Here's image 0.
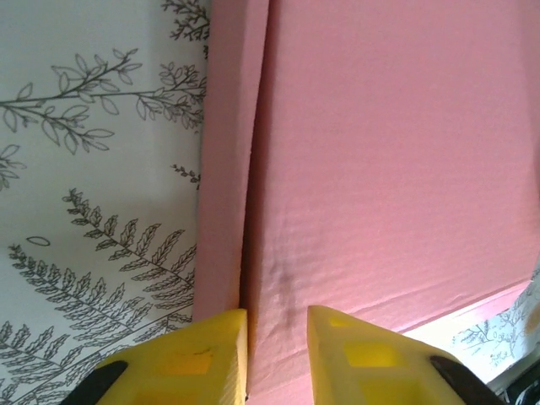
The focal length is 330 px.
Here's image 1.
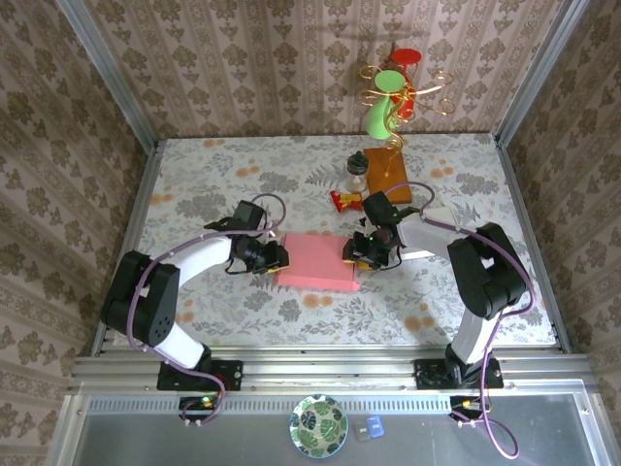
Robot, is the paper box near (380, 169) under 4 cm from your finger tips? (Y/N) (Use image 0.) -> N.
